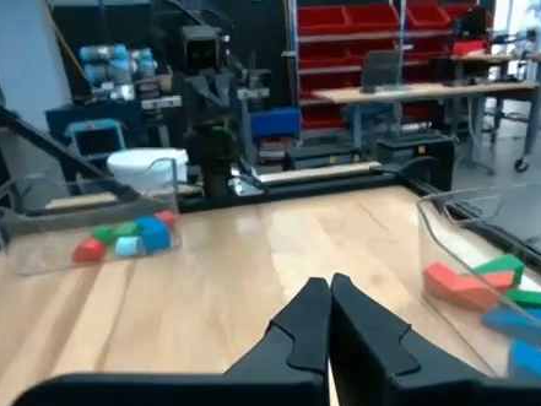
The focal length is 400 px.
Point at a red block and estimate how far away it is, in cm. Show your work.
Position in the image: (90, 250)
Edge pixels: (74, 250), (104, 250)
Apparent span = 104 − 74 = 30 px
Physical span ≈ 4.1 cm
Depth = focal length × physical span ÷ apparent span = 400 × 4.1 ÷ 30 = 54.7 cm
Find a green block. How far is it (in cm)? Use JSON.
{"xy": [531, 299], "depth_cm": 38.7}
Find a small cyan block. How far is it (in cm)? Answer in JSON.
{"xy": [128, 243], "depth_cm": 58.4}
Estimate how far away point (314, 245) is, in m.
0.584
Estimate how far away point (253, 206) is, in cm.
74.7
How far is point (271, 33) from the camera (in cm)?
360.6
